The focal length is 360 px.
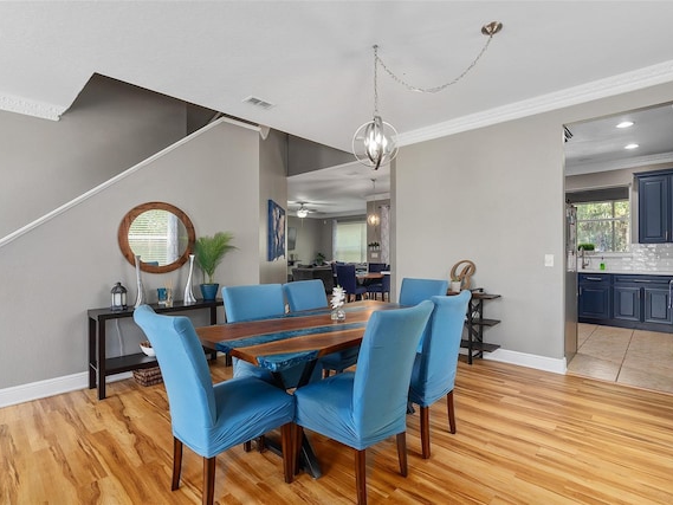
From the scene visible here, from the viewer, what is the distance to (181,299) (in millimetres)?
3953

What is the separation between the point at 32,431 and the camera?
2.53 metres

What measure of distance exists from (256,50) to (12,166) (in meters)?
2.90

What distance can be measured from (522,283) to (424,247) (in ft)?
4.00

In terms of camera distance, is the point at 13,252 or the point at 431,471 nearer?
the point at 431,471

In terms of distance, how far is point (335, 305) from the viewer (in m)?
2.49

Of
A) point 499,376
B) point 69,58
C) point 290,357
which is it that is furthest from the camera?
point 499,376

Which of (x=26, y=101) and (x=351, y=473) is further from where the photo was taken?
(x=26, y=101)

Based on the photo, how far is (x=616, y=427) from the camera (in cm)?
243

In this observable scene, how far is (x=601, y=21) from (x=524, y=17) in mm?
551

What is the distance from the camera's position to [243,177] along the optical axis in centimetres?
452

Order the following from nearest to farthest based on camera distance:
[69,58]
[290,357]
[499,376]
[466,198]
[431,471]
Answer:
[290,357] → [431,471] → [69,58] → [499,376] → [466,198]

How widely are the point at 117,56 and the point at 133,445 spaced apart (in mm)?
2772

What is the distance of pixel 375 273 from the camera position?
791 centimetres

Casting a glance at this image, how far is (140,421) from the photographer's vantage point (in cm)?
264

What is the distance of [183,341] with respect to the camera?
59.8 inches

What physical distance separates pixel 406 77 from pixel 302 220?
10.4m

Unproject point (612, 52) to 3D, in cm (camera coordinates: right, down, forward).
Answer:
(214, -155, 272)

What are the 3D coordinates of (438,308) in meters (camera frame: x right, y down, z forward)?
(0.59, 0.32, 2.04)

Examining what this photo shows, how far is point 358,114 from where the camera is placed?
13.0 feet

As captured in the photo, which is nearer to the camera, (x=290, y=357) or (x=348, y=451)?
(x=290, y=357)

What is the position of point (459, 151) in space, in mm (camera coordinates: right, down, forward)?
(1460, -1188, 4190)

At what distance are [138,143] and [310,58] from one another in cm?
288
